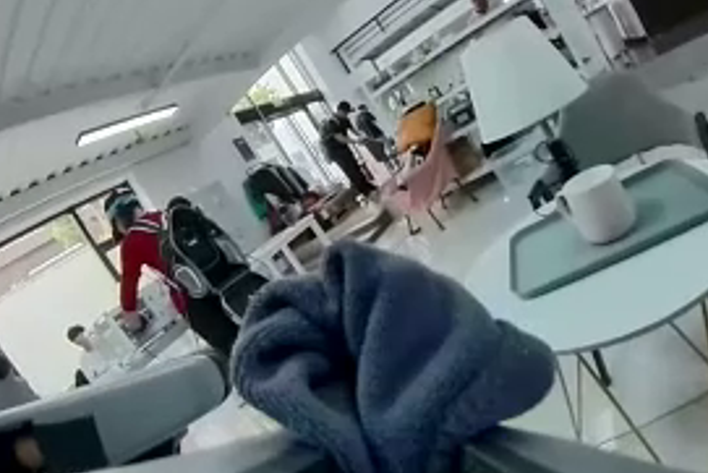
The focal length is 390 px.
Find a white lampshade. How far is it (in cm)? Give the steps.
Position in the image: (518, 79)
Endpoints: (470, 99), (561, 53)
Span in the image = √((561 - 470)² + (99 - 53)²) = 102 px
True span ≈ 17.0 cm
Depth = focal length · true span / span in the image = 390 · 17.0 / 102 = 65.0 cm
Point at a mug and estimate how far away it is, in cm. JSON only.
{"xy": [594, 199], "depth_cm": 49.8}
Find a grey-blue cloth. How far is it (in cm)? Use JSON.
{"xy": [377, 361], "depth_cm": 9.3}
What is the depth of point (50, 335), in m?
3.181
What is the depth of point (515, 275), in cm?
60.3
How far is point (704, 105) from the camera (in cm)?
231.8
